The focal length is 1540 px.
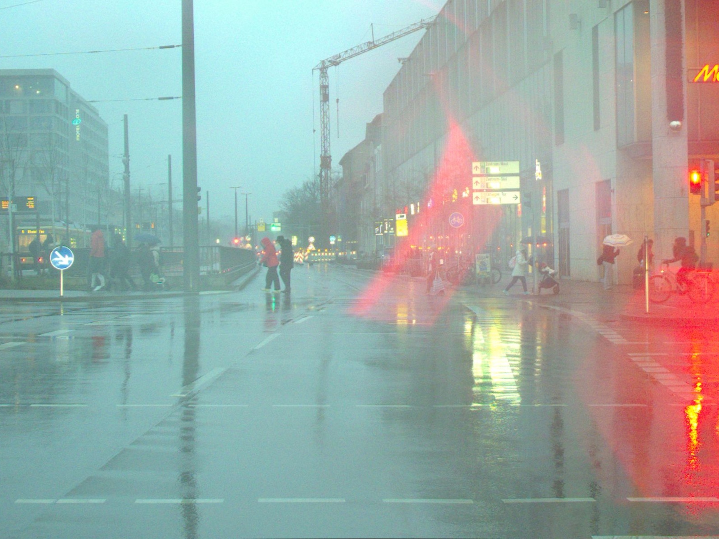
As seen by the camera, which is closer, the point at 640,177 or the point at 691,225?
the point at 691,225

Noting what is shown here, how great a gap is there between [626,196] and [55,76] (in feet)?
68.5

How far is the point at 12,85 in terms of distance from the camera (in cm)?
3943

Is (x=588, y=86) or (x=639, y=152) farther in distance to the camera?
(x=588, y=86)

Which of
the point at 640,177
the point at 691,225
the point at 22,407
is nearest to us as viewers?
the point at 22,407

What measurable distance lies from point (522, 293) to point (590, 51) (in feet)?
43.1

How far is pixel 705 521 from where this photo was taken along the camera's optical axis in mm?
8287

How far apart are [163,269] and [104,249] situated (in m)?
5.55

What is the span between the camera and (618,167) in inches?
2097

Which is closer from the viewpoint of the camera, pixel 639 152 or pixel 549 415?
pixel 639 152

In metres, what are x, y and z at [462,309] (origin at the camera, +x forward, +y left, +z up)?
(57.61, -3.86, -1.49)

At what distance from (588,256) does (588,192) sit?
7.93 ft

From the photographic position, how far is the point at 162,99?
46.4 meters

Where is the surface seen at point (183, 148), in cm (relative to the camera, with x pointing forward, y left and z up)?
(4041, 463, 317)

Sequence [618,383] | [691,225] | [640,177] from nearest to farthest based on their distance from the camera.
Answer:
[691,225] < [640,177] < [618,383]

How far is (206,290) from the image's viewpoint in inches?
1832

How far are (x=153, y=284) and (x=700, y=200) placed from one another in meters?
16.3

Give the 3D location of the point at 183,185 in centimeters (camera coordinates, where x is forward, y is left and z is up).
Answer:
(4046, 464, 219)

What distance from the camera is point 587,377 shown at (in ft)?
188

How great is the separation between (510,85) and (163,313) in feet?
58.2

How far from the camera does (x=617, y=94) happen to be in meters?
56.6

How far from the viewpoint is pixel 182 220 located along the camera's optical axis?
40.6m

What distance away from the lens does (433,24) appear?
187 ft
